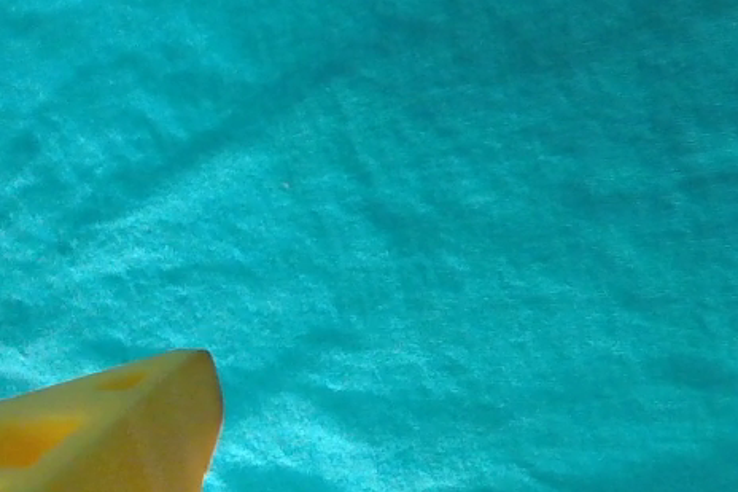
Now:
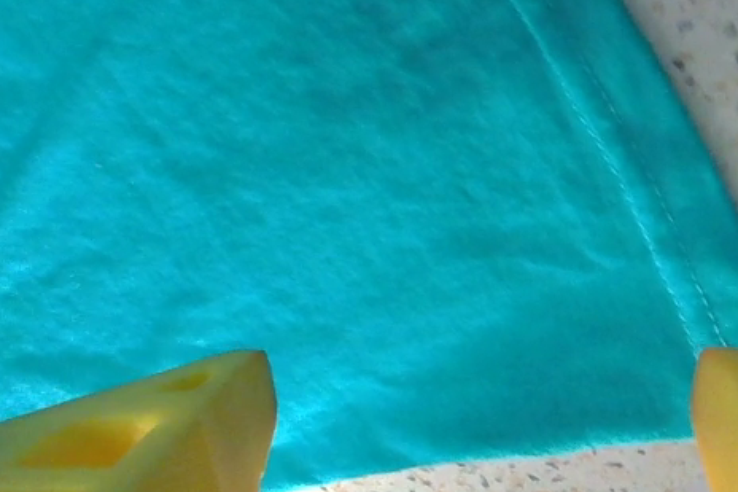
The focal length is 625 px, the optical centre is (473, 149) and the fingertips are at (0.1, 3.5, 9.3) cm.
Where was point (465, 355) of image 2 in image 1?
[641, 473]
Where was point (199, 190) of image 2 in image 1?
[396, 240]
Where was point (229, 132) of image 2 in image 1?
[455, 195]
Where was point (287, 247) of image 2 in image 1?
[477, 321]
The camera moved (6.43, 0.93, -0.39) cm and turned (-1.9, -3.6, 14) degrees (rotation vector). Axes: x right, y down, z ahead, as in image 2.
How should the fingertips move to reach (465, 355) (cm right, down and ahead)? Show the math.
In image 1: (641, 473)
Lens distortion: small
With the camera's turn undone = (641, 473) rotated by (1.9, 3.6, -14) degrees = (753, 399)
Parallax in x = 753 - 465 = 288 px
Pixels from centre = 753 - 473 = 280 px
Depth = (focal length × move right - pixels from centre × move ahead) / parallax = (625 × 6.43 - 280 × (-0.39)) / 288 = (4018.75 - (-109.2)) / 288 = 4127.95 / 288 = 14.3 cm
Right of the camera = (x - centre x) × depth / focal length = (465 - 473) × 14.3 / 625 = -0.2 cm
Down from the camera = (y - centre y) × depth / focal length = (355 - 149) × 14.3 / 625 = 4.7 cm
Offset = (right, down, depth) - fingertips = (-0.2, 4.7, 14.3) - (0.1, 3.5, 9.3) = (-0.3, 1.2, 5.0) cm
Between the fingers? no
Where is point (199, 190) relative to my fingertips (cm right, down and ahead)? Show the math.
In image 1: (396, 240)
Lens distortion: small
With the camera's turn undone = (396, 240) rotated by (1.9, 3.6, -14) degrees = (457, 230)
Parallax in x = 457 - 199 = 258 px
Pixels from centre = 457 - 473 = -16 px
Depth = (focal length × move right - pixels from centre × move ahead) / parallax = (625 × 6.43 - (-16) × (-0.39)) / 258 = (4018.75 - 6.24) / 258 = 4012.51 / 258 = 15.6 cm
Right of the camera = (x - centre x) × depth / focal length = (199 - 473) × 15.6 / 625 = -6.8 cm
Down from the camera = (y - centre y) × depth / focal length = (190 - 149) × 15.6 / 625 = 1.0 cm
Offset = (right, down, depth) - fingertips = (-6.8, 1.0, 15.6) - (0.1, 3.5, 9.3) = (-6.9, -2.5, 6.3) cm
Between the fingers? no
